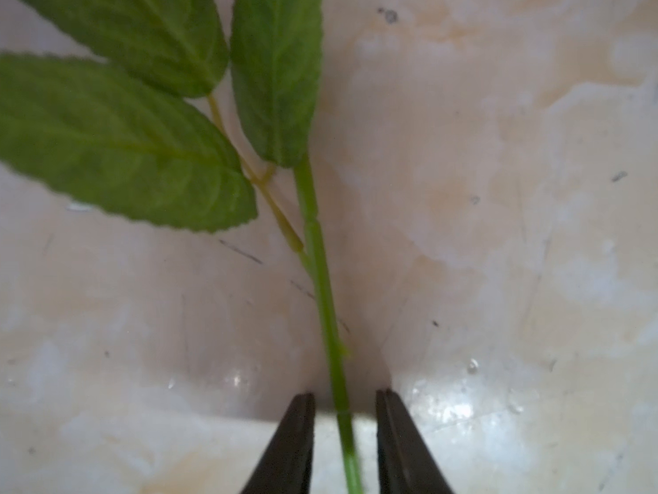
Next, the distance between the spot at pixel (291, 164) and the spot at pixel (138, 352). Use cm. about 7.5 centimetres
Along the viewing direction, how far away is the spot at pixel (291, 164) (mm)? about 81 millimetres
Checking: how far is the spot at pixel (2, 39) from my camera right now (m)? about 0.083 metres
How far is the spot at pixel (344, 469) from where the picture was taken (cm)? about 10.3 centimetres
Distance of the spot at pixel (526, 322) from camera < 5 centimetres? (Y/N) N
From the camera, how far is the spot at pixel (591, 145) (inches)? about 3.1 inches
